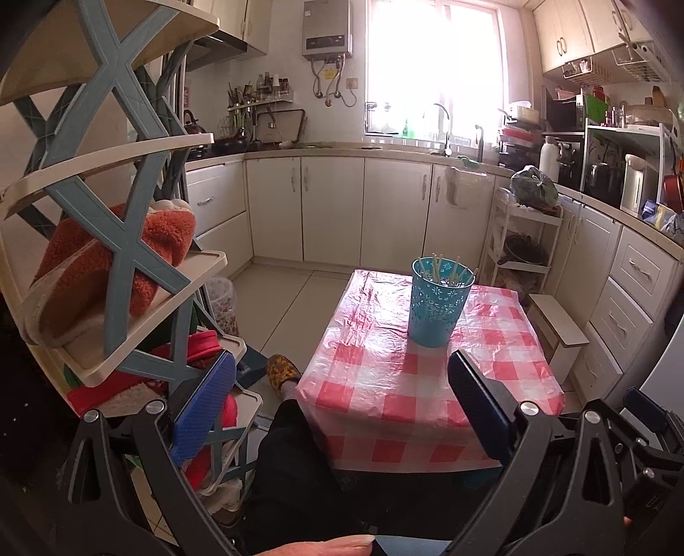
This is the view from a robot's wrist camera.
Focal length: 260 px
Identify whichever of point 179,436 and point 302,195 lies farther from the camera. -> point 302,195
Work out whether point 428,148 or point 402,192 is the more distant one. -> point 428,148
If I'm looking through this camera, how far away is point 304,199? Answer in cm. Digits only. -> 150
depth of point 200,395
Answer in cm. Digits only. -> 8
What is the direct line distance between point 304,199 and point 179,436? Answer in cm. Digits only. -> 153
